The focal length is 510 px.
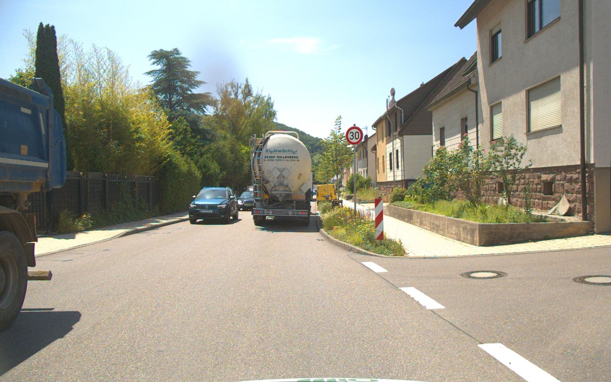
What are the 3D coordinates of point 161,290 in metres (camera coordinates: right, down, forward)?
(-2.31, 1.51, 7.95)

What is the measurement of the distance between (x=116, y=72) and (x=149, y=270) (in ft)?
44.6

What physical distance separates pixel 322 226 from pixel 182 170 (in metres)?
13.1

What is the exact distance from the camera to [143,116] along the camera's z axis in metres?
26.7

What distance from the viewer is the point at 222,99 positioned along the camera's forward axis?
6512 cm

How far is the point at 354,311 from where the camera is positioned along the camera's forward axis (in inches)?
260

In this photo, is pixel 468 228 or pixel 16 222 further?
pixel 468 228

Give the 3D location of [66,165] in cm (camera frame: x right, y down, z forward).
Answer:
(-333, -29, 700)

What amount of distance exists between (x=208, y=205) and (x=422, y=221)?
33.2ft

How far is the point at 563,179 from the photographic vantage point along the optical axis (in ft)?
45.4

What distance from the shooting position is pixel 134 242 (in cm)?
1581

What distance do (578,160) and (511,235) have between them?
2860 millimetres

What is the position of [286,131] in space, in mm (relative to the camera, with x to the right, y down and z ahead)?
(-1011, -2215, 21317)

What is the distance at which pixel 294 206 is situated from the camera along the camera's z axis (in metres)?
20.9

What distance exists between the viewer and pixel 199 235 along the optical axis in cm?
1800

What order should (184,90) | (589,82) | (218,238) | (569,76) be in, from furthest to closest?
(184,90), (218,238), (569,76), (589,82)

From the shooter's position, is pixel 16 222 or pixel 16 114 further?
pixel 16 222

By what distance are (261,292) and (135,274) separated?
2.98 m

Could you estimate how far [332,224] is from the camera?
1838 cm

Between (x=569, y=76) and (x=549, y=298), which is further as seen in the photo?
(x=569, y=76)

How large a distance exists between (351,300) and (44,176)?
14.1ft

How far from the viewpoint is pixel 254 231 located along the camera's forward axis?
65.0ft

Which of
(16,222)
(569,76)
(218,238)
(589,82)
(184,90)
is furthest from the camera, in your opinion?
(184,90)
